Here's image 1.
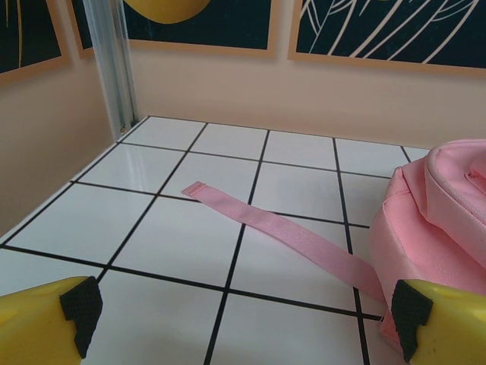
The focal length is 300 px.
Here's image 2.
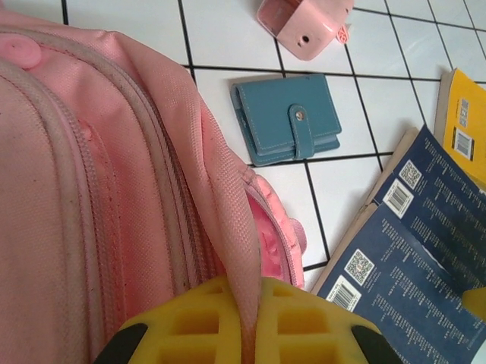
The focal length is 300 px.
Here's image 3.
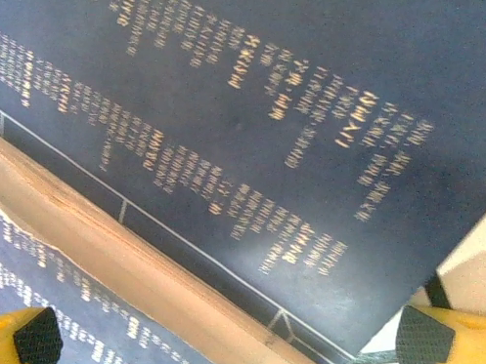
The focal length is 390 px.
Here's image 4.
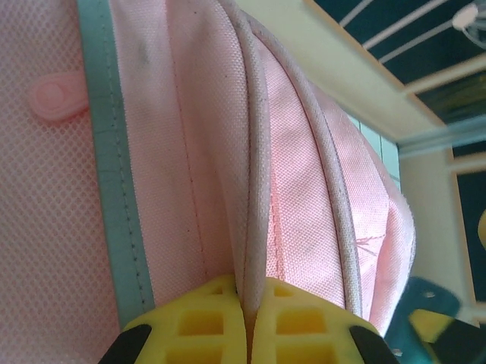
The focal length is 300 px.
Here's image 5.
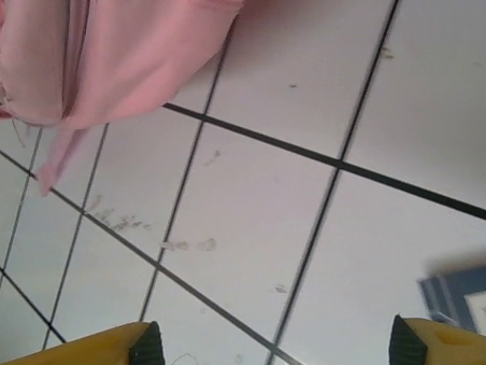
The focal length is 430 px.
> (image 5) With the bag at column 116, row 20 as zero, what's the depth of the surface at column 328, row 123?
About 3.3 centimeters.
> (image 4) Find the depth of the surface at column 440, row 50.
Roughly 51.5 centimeters from the viewpoint.
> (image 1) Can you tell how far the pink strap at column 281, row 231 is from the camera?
Around 28.6 centimeters.
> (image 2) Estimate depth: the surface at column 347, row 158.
32.1 centimeters from the camera.
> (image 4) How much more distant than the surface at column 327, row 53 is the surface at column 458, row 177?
23.1 centimeters behind.
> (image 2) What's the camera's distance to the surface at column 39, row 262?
Roughly 11.7 centimeters from the viewpoint.
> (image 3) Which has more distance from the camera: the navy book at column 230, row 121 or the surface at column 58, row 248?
Farther: the surface at column 58, row 248
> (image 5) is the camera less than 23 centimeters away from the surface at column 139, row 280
No.
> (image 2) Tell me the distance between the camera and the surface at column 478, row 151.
The camera is 39.0 centimeters from the surface at column 478, row 151.
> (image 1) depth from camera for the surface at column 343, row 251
26.8 centimeters.
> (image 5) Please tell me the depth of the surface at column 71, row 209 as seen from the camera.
The depth is 35.2 centimeters.
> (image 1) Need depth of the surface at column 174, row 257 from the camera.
Around 25.5 centimeters.
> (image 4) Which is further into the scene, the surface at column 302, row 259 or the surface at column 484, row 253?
The surface at column 484, row 253 is the farther one.
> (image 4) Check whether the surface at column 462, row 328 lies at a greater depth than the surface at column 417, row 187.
No.
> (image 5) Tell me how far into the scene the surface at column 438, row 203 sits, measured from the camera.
The surface at column 438, row 203 sits about 17.4 centimeters away.
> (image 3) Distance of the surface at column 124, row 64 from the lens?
It's roughly 8.5 centimeters from the lens.
